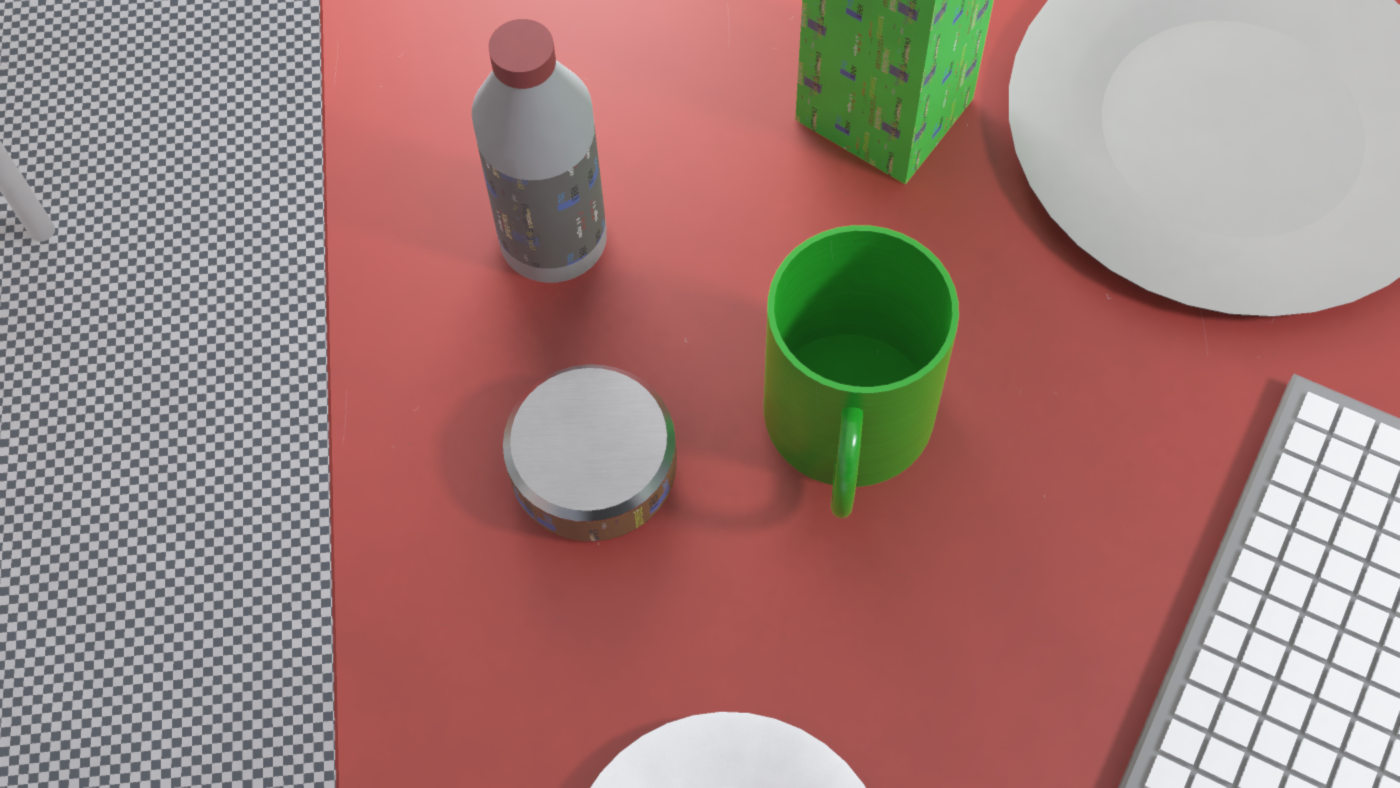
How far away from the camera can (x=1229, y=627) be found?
0.862 metres

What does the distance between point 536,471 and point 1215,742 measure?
344mm

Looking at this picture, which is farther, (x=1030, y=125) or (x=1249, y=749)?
(x=1030, y=125)

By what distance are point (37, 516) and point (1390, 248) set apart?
1386 millimetres

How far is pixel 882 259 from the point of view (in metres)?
0.874

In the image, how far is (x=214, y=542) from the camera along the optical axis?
72.23 inches

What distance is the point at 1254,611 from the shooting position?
86.5 cm

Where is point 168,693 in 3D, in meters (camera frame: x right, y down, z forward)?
(-0.518, 0.292, 1.766)

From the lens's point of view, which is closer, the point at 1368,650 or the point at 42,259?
the point at 1368,650

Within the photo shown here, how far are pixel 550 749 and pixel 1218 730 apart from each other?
1.023ft

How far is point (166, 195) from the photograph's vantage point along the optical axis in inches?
79.40

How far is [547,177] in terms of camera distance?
878 millimetres

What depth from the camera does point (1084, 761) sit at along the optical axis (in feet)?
2.794

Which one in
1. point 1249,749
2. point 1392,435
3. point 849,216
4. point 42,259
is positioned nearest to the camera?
point 1249,749

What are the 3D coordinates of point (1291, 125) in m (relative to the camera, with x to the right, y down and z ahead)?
(0.327, -0.148, 1.001)

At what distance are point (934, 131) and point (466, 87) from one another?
264 millimetres

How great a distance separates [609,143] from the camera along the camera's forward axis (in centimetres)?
100.7
